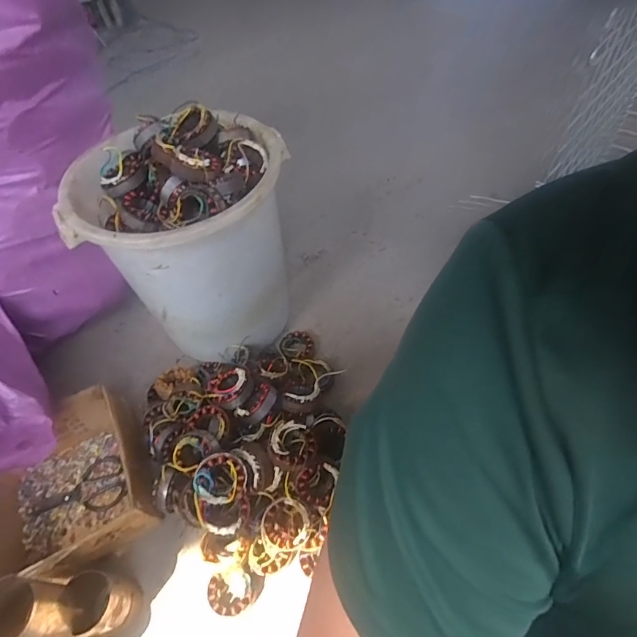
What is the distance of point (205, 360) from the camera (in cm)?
103.8

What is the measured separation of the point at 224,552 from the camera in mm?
783

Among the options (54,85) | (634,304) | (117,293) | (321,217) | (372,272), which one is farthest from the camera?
(321,217)

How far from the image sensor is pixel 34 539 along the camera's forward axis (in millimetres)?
850

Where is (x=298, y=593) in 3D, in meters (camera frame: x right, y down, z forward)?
(-0.036, 0.493, 0.759)

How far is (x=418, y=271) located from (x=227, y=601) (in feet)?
2.96

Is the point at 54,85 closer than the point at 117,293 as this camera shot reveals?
Yes

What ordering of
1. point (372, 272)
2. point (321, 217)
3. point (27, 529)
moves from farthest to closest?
point (321, 217) > point (372, 272) > point (27, 529)

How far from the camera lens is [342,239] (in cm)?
133.3

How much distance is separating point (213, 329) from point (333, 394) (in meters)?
0.32

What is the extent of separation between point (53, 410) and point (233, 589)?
1.708 feet

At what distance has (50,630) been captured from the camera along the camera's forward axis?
611 millimetres

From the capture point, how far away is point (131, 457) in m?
0.84

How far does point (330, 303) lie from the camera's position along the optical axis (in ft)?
3.80

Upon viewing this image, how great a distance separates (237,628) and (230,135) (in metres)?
0.91

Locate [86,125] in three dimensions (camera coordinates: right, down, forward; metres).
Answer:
(-0.469, -0.391, 0.857)

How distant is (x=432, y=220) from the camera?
1.35m

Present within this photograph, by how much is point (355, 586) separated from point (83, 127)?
95.9 cm

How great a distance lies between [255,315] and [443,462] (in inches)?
33.68

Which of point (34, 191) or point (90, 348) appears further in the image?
point (90, 348)

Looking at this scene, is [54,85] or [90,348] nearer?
[54,85]

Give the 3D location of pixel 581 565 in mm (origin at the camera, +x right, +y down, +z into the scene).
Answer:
(98, 92, 158)

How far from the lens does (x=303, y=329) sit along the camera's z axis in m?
1.12
